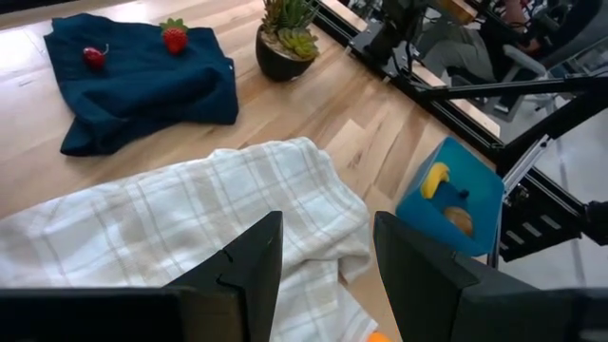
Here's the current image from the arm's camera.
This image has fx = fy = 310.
<question>Imagine arms parked at each side of the frame. Which arm, left or right, would need to stretch more to reach the checked cloth located at (125, 233)?</question>
<answer>right</answer>
<question>Imagine arms parked at each side of the frame. Which arm, left or right, would need to stretch more to reach the red cherry located at (93, 56)?</question>
<answer>right</answer>
